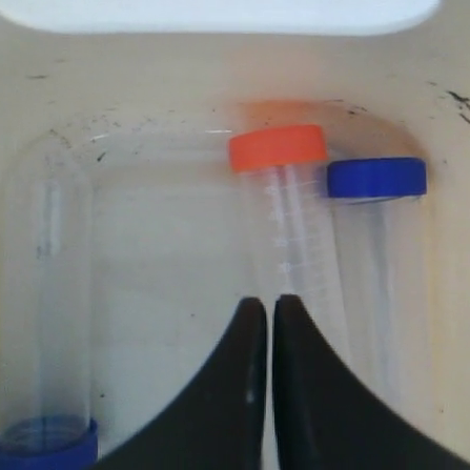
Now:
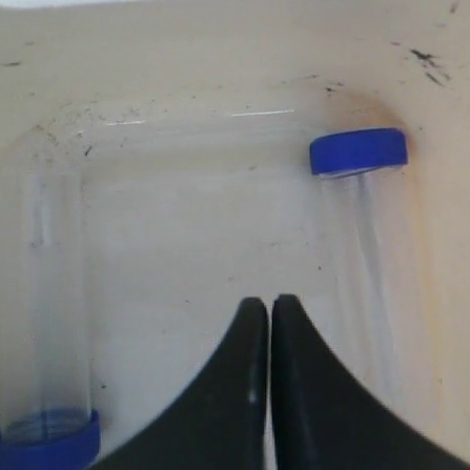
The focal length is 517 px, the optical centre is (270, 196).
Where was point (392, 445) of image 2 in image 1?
on the gripper
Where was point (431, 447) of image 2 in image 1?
on the gripper
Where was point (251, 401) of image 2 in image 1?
on the gripper
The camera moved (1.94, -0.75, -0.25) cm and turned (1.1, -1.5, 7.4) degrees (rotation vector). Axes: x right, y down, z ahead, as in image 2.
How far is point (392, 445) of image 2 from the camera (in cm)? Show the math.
Same point in image 1: it moves with the camera, so can't triangulate
Depth by eye ≈ 6.4 cm
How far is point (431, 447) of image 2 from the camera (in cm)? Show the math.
Same point in image 1: it moves with the camera, so can't triangulate
Depth by eye ≈ 6.4 cm
